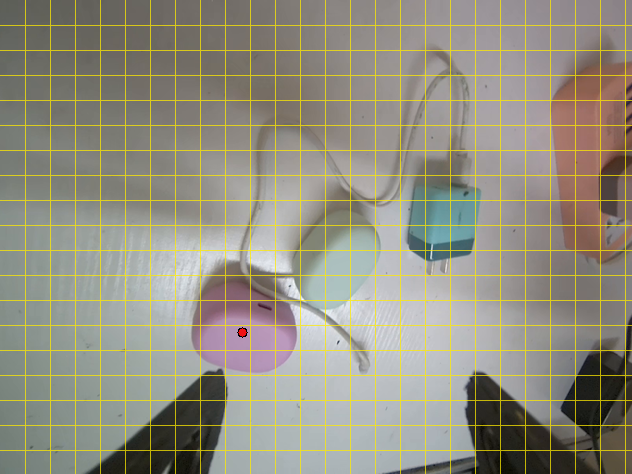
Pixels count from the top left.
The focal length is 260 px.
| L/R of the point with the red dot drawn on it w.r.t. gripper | left |
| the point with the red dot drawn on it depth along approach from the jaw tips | 4.2 cm |
